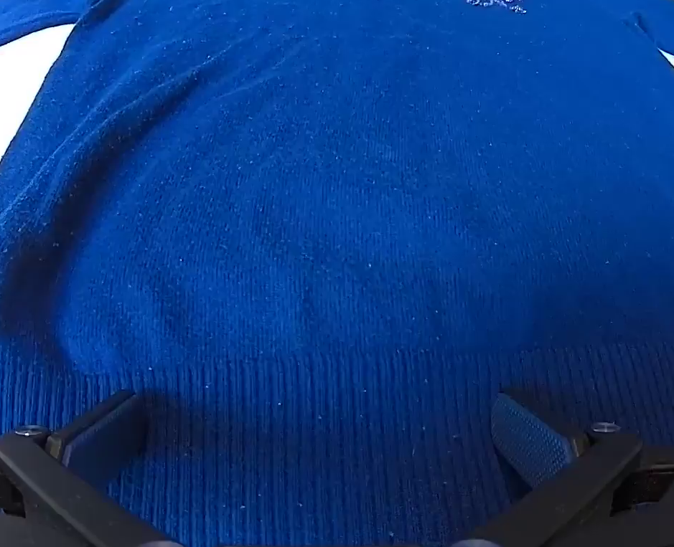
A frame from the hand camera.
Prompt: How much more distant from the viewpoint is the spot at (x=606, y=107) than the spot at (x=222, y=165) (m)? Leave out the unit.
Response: 0.042

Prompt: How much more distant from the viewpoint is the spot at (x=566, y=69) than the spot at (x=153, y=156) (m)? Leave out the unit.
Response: 0.061

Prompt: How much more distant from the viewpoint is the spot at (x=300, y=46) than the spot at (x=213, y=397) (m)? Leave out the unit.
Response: 0.127

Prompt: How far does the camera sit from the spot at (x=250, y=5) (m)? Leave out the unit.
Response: 0.310

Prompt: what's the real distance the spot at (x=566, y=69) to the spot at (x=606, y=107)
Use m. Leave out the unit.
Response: 0.038

